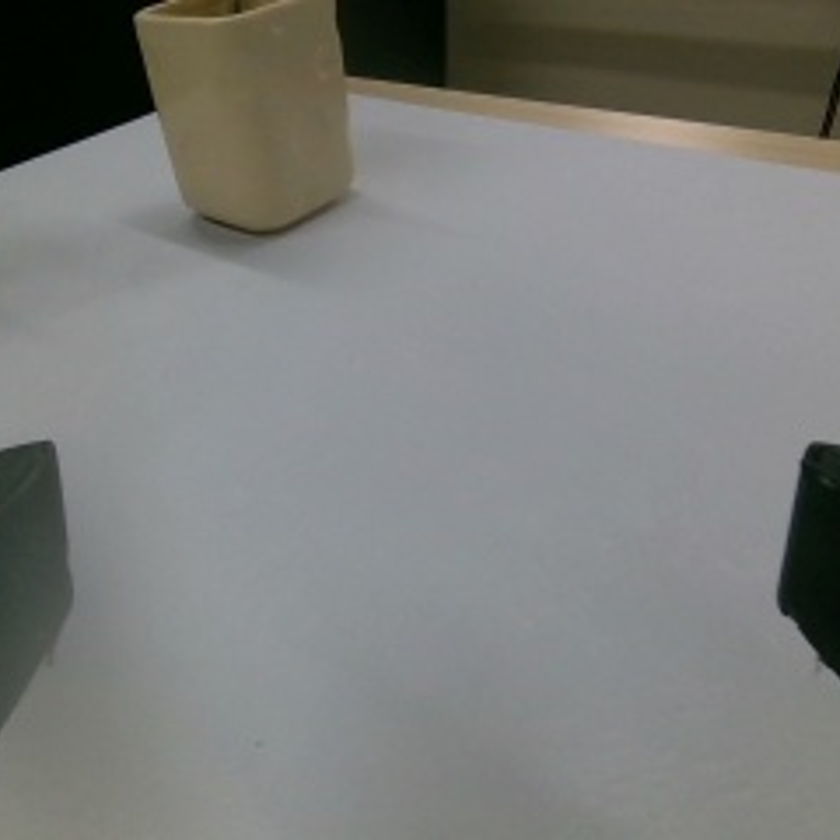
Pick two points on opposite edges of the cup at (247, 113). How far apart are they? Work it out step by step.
Physical size ≈ 10.0 cm
Endpoints: (161, 124), (348, 101)
Size in pixels = √((348 - 161)² + (124 - 101)²) = 188 px
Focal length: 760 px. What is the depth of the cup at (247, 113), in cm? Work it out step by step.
Depth = focal length · physical size / size in pixels = 760 · 10.0 / 188 = 40.4 cm
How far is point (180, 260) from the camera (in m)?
0.40
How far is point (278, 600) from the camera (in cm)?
21.9
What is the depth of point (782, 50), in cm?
127.6
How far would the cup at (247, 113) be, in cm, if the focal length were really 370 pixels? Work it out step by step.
Depth = focal length · physical size / size in pixels = 370 · 10.0 / 188 = 19.7 cm
